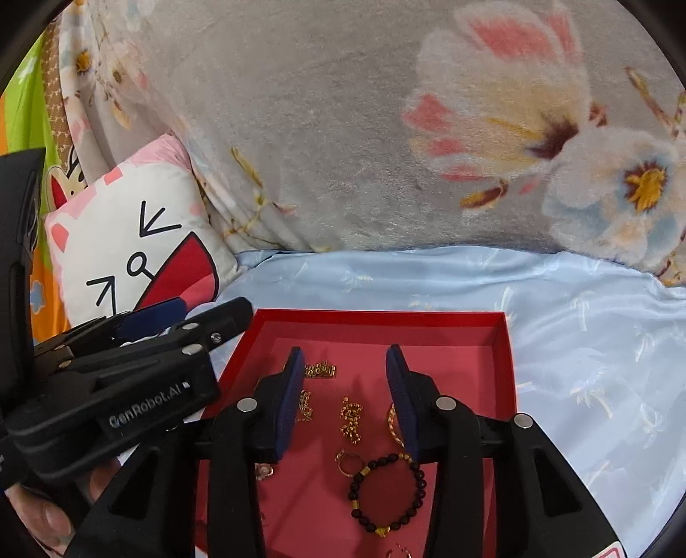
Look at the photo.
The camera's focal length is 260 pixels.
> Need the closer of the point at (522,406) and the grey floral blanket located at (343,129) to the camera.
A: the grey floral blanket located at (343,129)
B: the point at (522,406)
B
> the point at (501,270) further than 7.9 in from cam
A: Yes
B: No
A
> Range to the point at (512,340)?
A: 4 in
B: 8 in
B
